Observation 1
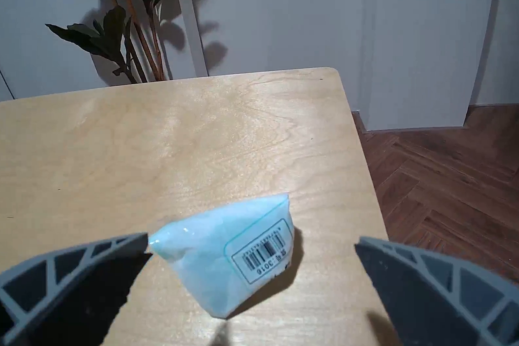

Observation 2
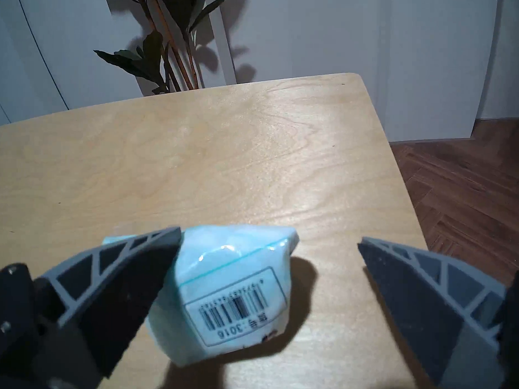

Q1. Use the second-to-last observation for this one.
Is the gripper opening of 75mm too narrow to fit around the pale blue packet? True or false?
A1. False

